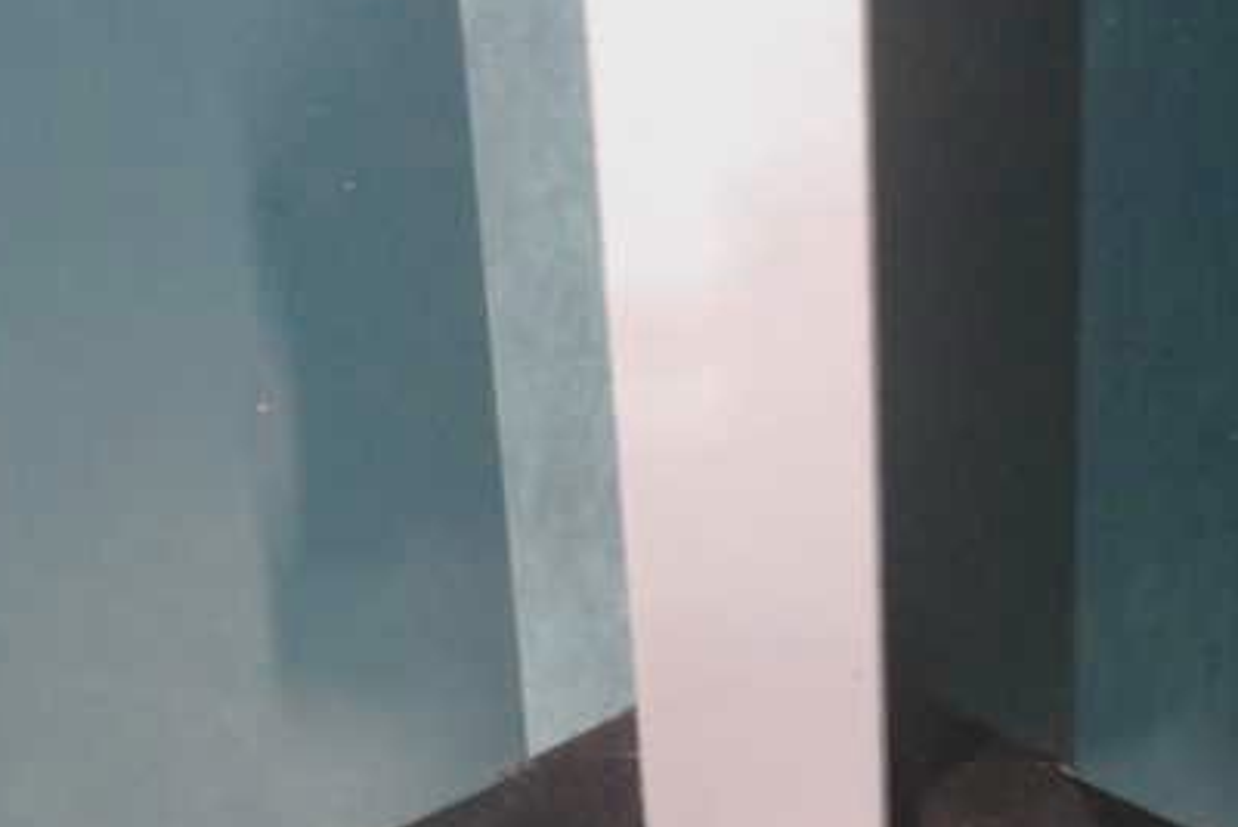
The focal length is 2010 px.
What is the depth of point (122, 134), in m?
0.156
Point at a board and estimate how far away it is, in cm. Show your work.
Position in the image: (744, 336)
Opposite edges: (628, 598), (879, 592)
Size in pixels = sqrt((879 - 628)**2 + (598 - 592)**2) = 251 px
Physical size ~ 1.4 cm
Distance from the camera = focal length * physical size / size in pixels = 2010 * 1.4 / 251 = 11.2 cm
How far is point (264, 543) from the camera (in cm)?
16.8
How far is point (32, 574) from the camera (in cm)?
17.0
